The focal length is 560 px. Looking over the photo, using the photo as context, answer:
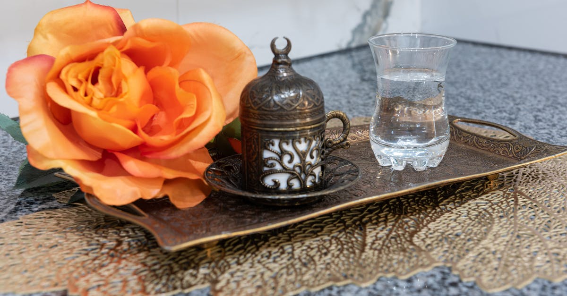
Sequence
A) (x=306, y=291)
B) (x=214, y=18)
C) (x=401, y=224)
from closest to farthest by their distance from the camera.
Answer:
(x=306, y=291) → (x=401, y=224) → (x=214, y=18)

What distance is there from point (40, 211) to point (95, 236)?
9 centimetres

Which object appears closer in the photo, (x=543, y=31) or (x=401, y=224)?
(x=401, y=224)

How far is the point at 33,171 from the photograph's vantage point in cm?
57

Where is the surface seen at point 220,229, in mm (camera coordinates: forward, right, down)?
(441, -49, 63)

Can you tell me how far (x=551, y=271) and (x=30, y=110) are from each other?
42cm

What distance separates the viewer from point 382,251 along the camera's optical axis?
453 millimetres

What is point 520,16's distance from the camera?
1464 mm

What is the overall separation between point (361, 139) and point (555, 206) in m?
0.23

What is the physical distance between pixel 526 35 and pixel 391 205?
1133 millimetres

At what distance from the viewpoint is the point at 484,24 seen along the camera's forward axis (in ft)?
5.12

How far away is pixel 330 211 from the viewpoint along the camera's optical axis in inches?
17.9

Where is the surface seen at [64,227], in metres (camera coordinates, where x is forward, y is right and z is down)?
(0.50, -0.19, 0.07)

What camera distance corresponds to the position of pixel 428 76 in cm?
57

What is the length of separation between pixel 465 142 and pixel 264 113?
321mm

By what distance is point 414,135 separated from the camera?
580 mm

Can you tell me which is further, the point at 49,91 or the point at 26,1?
the point at 26,1

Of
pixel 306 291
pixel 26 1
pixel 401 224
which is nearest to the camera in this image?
pixel 306 291

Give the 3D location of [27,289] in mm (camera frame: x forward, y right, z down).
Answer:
(406, -185, 102)

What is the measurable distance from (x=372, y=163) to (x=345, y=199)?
4.6 inches

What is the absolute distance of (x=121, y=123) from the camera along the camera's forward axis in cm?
46

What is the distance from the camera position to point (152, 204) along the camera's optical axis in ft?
1.61

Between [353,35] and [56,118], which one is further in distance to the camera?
[353,35]
